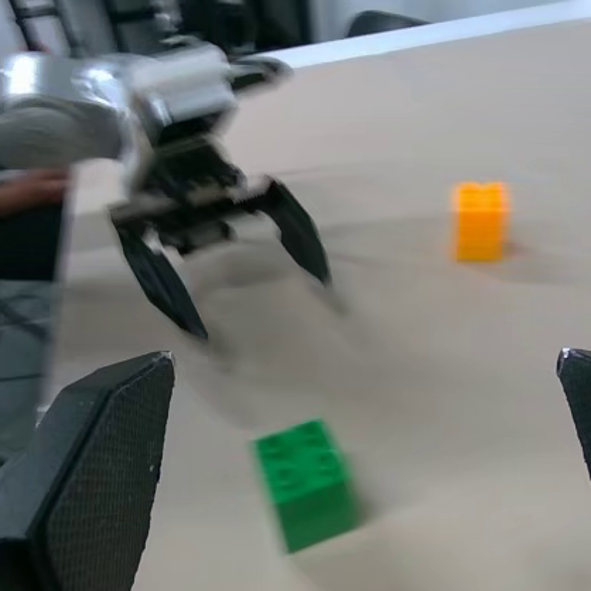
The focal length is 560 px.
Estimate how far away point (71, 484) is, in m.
0.062
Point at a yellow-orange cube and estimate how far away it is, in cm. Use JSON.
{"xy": [480, 204], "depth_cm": 33.8}
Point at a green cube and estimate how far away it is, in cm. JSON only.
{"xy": [303, 467], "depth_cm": 20.5}
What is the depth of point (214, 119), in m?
0.296
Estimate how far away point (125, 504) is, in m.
0.077
